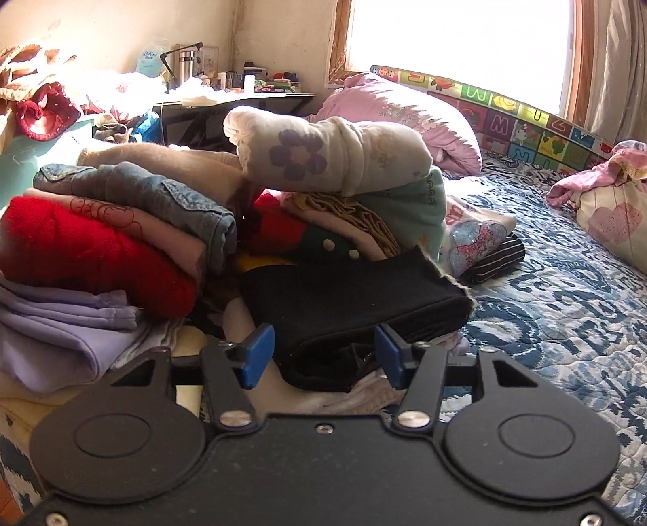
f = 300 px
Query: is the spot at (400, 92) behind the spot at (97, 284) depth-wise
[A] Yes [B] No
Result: A
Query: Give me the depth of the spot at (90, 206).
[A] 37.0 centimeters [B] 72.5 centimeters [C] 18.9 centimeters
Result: C
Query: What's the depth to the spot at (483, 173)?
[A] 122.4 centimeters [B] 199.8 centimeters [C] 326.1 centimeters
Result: A
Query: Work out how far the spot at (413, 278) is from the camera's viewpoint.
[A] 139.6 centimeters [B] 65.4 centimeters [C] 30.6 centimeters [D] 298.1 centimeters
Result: C
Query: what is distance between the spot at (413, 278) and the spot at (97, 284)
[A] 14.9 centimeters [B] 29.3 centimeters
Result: B
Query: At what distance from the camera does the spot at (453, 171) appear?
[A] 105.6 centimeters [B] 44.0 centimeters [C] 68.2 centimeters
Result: A
